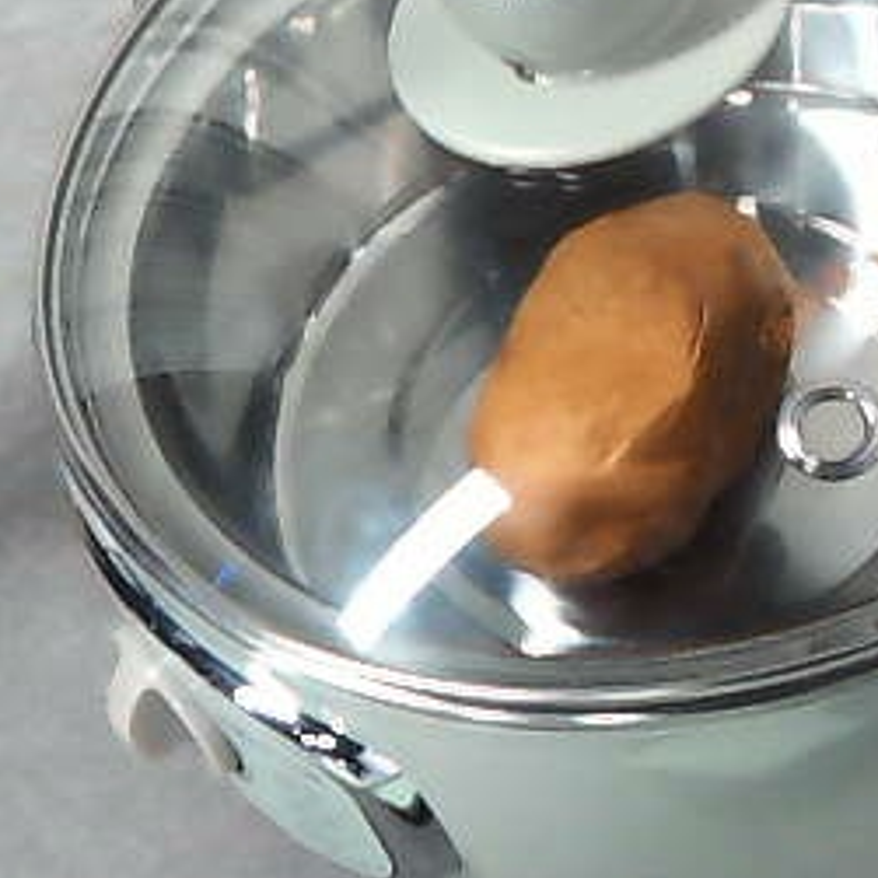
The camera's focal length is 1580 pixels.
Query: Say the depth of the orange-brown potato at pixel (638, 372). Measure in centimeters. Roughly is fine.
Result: 32cm
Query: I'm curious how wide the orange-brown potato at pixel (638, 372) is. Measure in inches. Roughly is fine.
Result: 2in
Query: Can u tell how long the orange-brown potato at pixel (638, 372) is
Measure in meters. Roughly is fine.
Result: 0.09m
